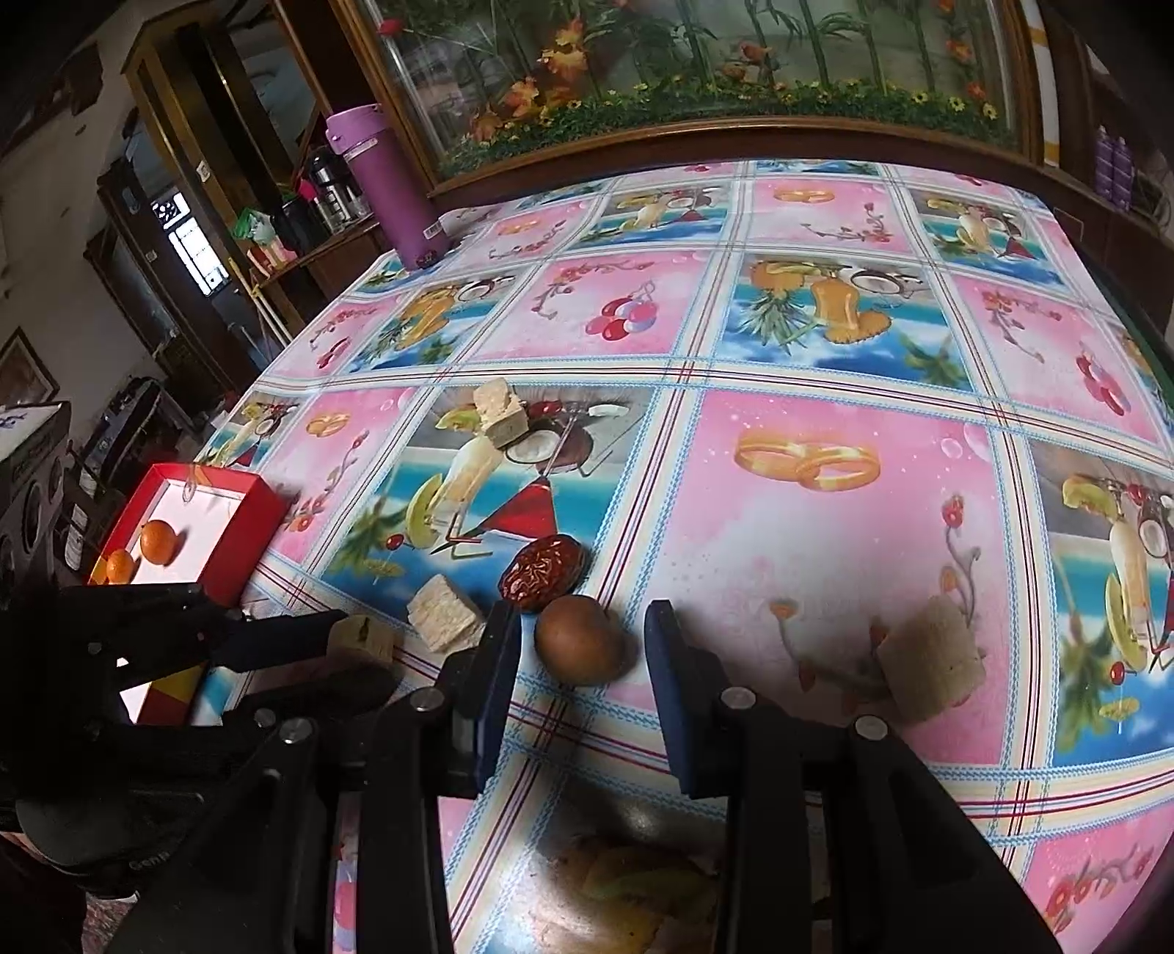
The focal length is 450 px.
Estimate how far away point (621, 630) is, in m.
0.129
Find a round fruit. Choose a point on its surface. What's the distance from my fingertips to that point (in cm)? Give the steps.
Where the fingertips would meet: pixel (585, 620), depth ≈ 12.9 cm
Round fruit: pixel (578, 641), depth ≈ 11.0 cm
Ahead = object depth - fingertip depth = 11.0 - 12.9 = -1.9 cm
Right of the fingertips ≈ -0.2 cm
Down from the fingertips ≈ 0.0 cm
Distance = √(ahead² + right² + down²) = √((-1.9)² + (-0.2)² + 0.0²) = 1.9 cm
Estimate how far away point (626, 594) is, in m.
0.137
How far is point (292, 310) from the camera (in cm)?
166.8
